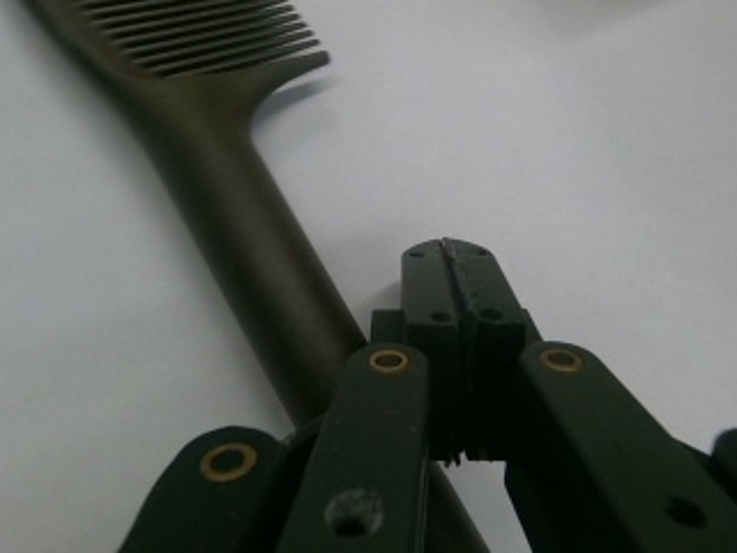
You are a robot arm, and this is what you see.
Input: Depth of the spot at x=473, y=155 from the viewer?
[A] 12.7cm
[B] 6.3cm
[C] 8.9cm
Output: [A]
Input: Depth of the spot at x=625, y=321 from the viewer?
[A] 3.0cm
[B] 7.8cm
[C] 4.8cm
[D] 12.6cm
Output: [D]
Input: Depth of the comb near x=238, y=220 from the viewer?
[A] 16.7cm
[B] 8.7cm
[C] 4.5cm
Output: [B]
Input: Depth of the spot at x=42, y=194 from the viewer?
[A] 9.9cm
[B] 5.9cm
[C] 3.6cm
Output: [A]
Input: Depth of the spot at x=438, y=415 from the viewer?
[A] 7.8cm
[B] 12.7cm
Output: [A]
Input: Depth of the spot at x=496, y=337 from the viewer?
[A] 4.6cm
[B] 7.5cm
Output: [B]
